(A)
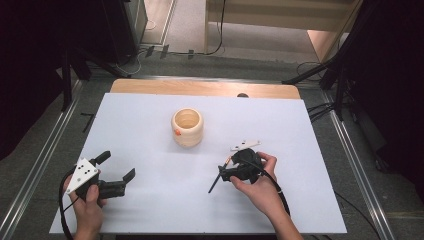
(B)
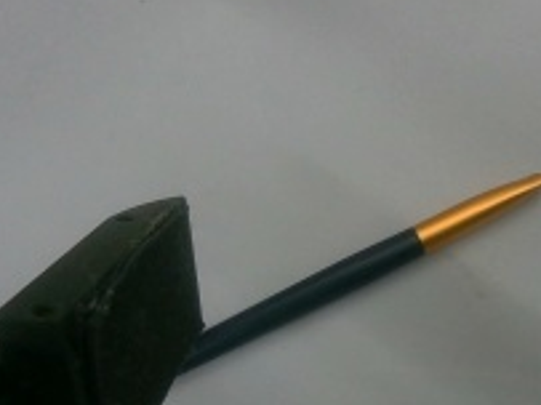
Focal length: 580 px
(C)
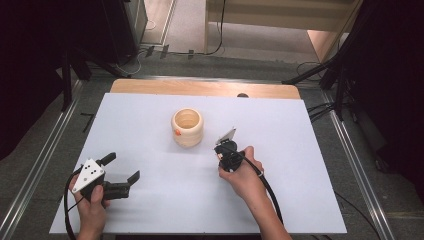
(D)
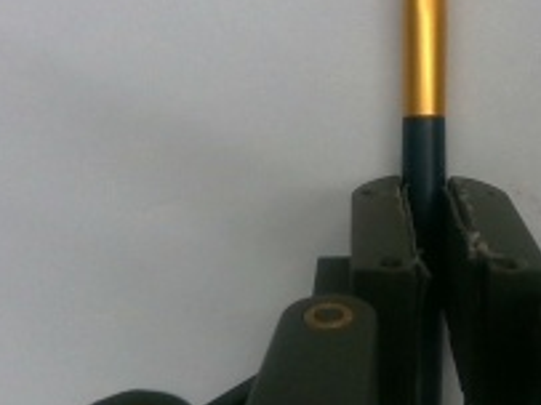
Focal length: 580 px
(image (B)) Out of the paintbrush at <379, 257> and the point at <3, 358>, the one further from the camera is the paintbrush at <379, 257>.
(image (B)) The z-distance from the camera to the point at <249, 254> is fifteen centimetres.
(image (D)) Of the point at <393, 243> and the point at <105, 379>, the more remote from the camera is the point at <105, 379>.
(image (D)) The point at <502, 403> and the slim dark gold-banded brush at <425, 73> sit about six centimetres from each other.
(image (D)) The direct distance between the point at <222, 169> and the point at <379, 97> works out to three centimetres.
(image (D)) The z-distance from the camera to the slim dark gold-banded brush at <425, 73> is ten centimetres.
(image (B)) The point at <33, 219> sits seventeen centimetres from the camera.
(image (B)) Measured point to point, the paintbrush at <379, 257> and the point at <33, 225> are nine centimetres apart.
